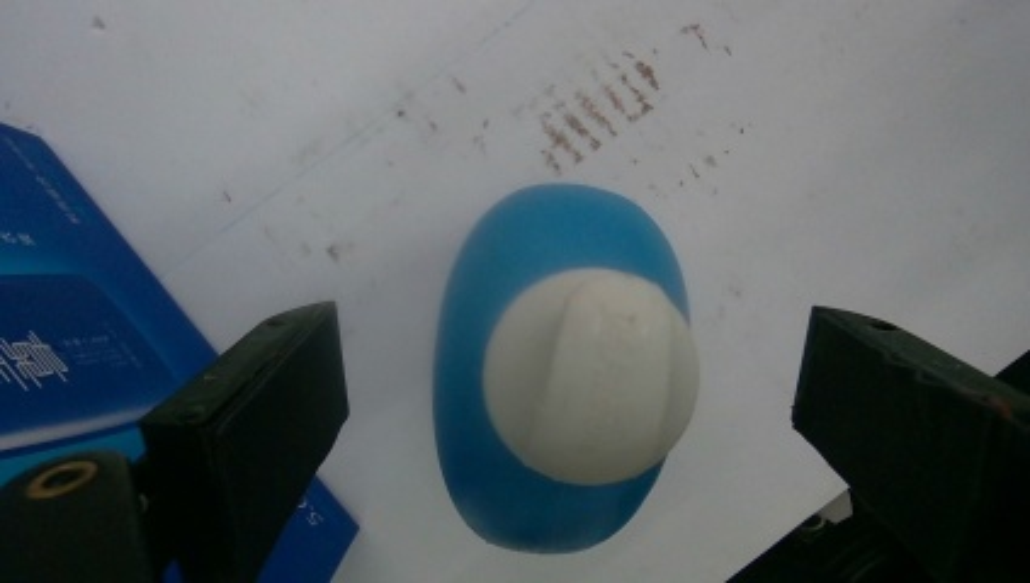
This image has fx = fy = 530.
From this photo, how wide is the white cap @ 591,377? I need it in centimeters.
3.1cm
